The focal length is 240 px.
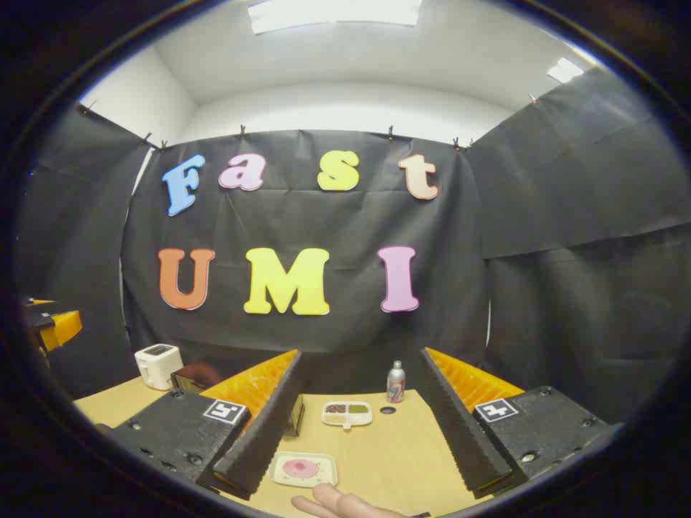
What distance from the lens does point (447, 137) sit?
116.4 centimetres

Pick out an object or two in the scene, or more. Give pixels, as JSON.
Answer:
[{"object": "black cloth wall", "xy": [579, 237]}]

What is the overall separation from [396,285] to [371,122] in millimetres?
1088

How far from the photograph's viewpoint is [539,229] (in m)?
0.656

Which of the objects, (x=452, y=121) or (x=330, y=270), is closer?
(x=330, y=270)

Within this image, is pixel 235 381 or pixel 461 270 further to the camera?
pixel 461 270

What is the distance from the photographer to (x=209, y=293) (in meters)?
0.882

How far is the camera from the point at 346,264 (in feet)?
3.162

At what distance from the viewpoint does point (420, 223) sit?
1.009m

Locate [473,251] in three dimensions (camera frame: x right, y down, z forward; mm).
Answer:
(616, -44, 993)

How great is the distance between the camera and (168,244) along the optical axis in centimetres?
82.9

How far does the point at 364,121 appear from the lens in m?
1.191

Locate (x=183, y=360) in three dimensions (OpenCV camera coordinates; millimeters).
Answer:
(-750, 513, 762)

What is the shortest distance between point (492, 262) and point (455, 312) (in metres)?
0.319

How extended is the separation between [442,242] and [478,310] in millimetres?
403

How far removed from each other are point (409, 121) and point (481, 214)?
2.958 feet

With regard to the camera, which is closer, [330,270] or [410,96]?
[330,270]

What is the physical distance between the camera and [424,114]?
53.12 inches
